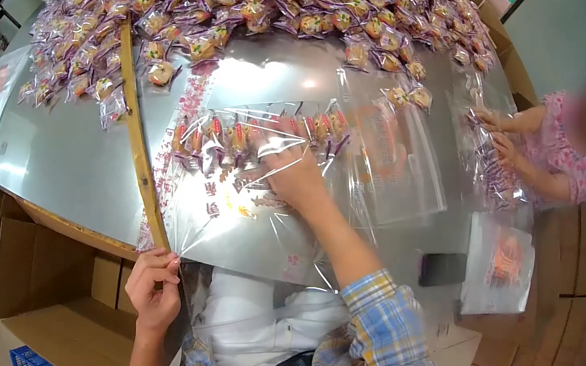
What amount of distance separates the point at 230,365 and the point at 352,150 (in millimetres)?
529

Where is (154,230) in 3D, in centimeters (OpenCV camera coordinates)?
(-25.3, 8.7, 40.6)

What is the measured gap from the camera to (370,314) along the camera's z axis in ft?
0.944

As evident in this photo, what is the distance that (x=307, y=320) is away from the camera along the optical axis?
495 millimetres

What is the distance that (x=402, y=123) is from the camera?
59.4 cm

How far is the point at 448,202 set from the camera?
1.852 ft

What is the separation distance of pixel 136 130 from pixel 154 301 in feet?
1.106

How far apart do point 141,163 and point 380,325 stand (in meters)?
0.488

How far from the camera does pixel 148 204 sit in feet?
1.361

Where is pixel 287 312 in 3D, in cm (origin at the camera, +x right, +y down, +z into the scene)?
(-0.7, 30.3, 53.5)

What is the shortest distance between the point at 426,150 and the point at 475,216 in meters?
0.235

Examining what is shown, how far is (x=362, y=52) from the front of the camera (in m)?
0.576

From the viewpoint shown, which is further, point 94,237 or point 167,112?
point 167,112

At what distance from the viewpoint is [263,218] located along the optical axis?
1.539 feet

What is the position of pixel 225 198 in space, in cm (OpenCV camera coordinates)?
(-12.7, 2.9, 46.0)

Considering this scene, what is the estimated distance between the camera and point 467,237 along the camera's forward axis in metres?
0.543

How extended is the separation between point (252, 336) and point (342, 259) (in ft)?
0.849

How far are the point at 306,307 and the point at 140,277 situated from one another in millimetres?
384

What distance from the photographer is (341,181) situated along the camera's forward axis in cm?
52.1
